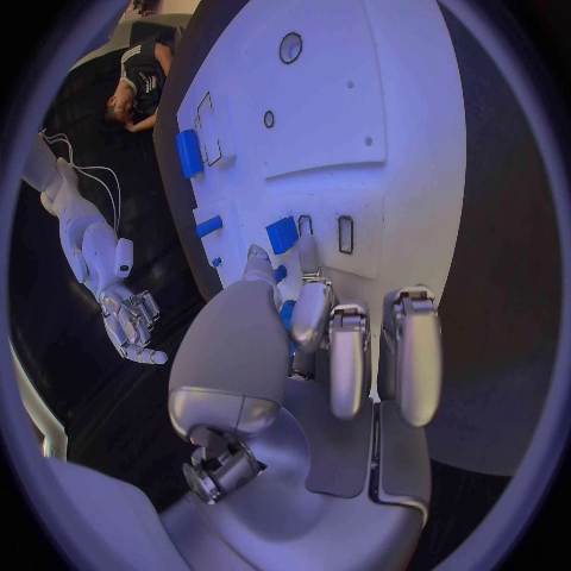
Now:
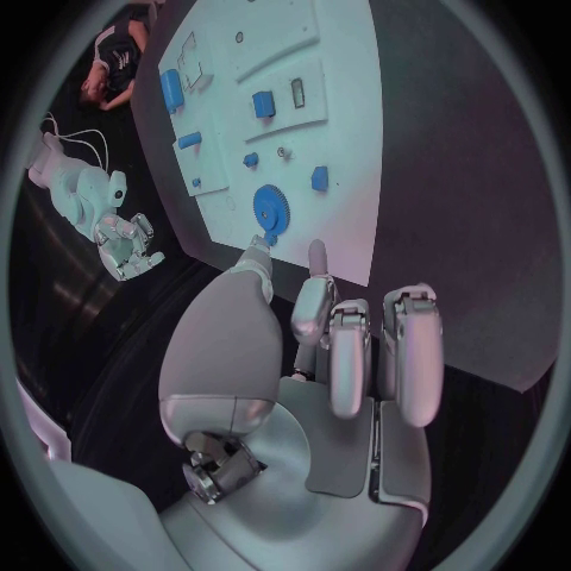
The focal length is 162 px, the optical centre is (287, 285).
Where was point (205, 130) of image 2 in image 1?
[226, 217]
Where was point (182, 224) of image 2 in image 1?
[201, 278]
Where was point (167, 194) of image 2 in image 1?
[187, 244]
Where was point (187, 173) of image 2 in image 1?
[207, 246]
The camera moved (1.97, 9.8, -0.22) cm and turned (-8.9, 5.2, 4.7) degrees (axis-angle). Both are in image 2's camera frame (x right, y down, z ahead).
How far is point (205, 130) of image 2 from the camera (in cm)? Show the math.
Same point in image 1: (226, 217)
Lens distortion: too large to triangulate
Estimated depth ≈ 19.1 cm
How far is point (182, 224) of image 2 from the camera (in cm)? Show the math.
Same point in image 1: (201, 278)
Lens distortion: too large to triangulate
Estimated depth ≈ 46.7 cm
